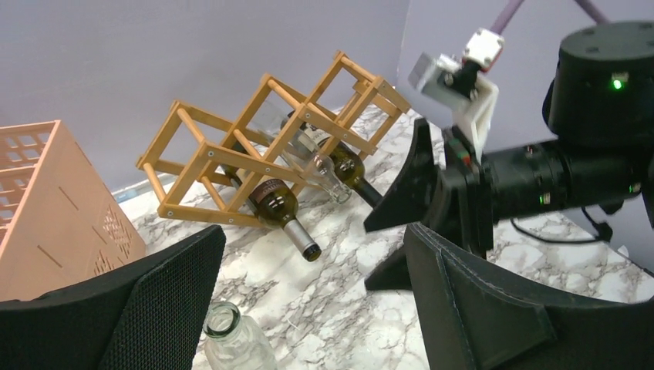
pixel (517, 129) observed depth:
736mm.
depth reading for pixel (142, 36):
539mm.
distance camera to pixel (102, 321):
67mm.
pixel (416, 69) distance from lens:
235mm.
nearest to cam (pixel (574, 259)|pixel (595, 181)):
Pixel (595, 181).
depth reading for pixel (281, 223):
542mm.
